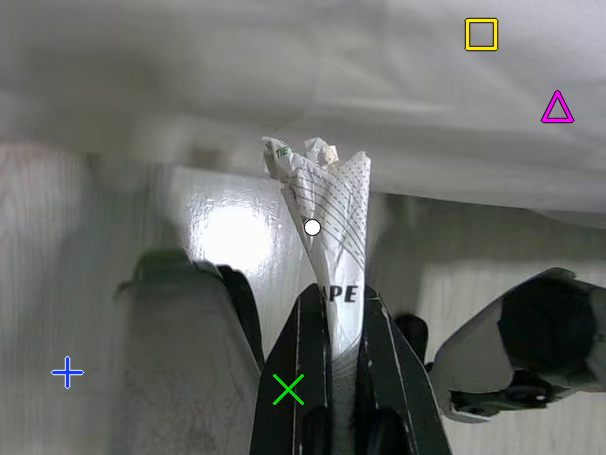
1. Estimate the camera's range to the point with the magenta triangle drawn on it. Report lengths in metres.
0.175
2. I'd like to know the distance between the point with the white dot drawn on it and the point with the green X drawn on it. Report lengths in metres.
0.032
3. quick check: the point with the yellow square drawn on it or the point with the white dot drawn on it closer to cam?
point with the white dot drawn on it
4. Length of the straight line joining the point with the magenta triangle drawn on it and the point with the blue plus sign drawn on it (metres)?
0.646
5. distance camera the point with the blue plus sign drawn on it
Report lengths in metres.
0.554
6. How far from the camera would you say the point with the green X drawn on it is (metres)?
0.069
